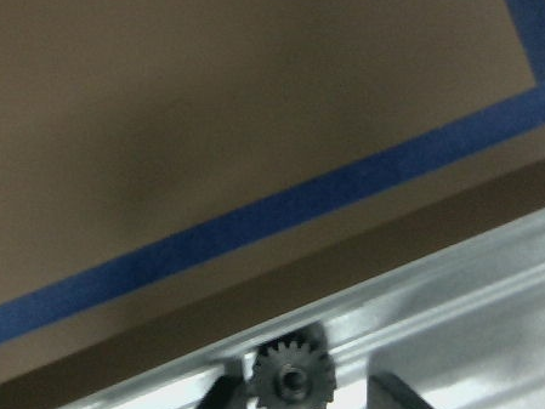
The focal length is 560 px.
Does the point at (531, 222) sit beyond the 20 cm mark from the camera? Return a boolean.
False
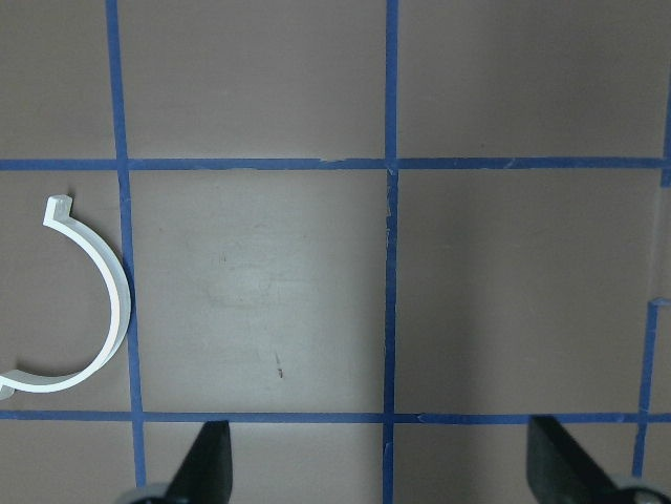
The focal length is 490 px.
Does the point at (515, 83) sit beyond the 100 cm mark from the camera? Return a boolean.
False
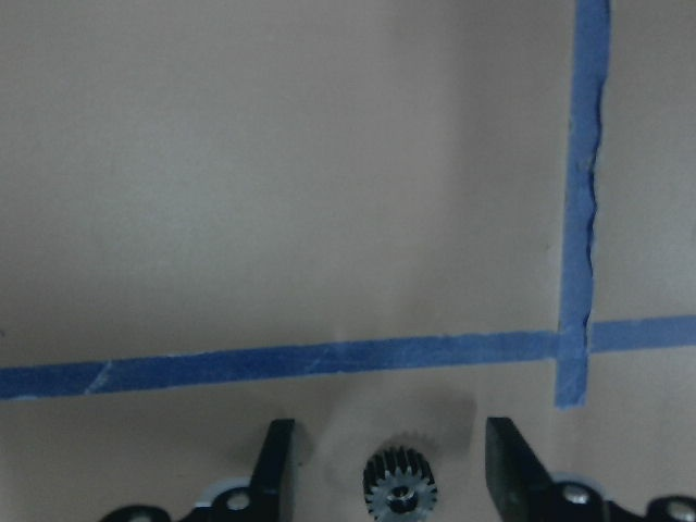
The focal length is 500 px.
Does the point at (157, 232) sit beyond the 5.8 cm mark from the camera? Return a boolean.
True
